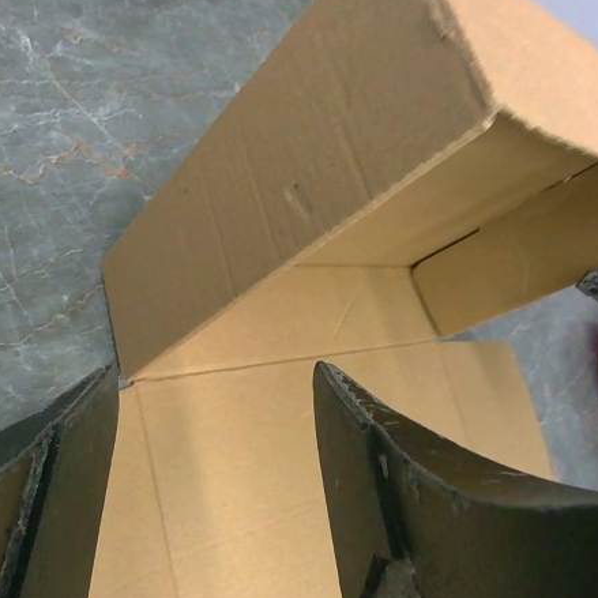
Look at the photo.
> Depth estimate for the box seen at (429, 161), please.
about 0.117 m
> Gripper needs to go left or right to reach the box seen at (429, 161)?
right
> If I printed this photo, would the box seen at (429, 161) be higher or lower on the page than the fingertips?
higher
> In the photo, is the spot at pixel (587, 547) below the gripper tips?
yes
